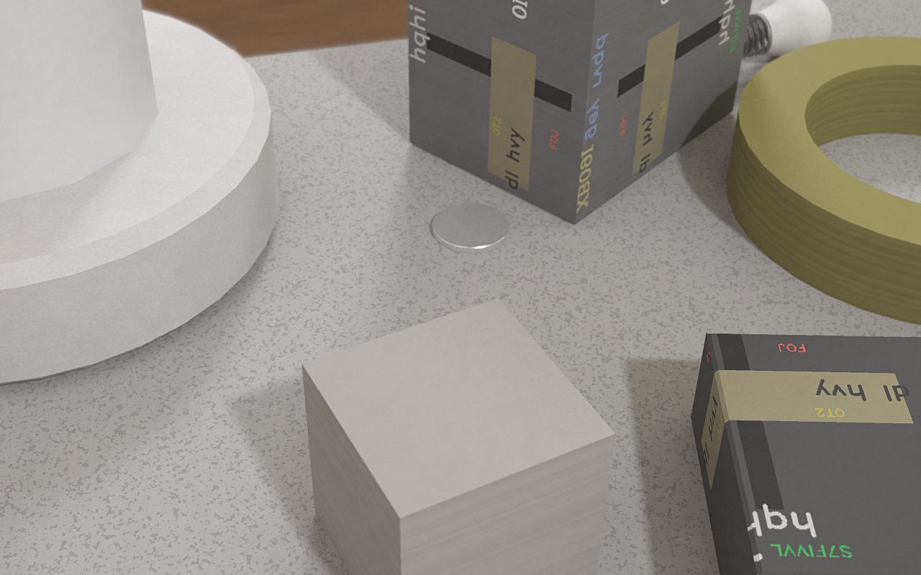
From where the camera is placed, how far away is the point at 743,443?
0.25 m

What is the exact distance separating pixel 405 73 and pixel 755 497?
0.22 metres

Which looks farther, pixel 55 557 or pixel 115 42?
pixel 115 42

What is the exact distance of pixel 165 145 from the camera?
314mm

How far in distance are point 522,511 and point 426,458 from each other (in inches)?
0.82

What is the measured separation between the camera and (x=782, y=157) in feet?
1.09

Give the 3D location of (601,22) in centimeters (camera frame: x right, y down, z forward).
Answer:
(3.5, -6.6, 31.2)

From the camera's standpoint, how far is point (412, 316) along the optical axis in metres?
0.32

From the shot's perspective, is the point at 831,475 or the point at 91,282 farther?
the point at 91,282

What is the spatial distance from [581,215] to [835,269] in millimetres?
70

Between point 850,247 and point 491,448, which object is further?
point 850,247

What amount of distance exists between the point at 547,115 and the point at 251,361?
103 mm

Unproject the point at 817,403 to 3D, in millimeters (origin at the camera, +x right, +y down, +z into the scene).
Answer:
(73, 24, 256)

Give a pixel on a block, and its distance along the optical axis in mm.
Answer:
[456, 453], 222 mm

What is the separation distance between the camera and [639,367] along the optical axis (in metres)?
0.30

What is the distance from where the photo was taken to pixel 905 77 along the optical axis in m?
0.38

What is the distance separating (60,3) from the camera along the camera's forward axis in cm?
27.6

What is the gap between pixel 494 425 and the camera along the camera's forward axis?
0.747ft
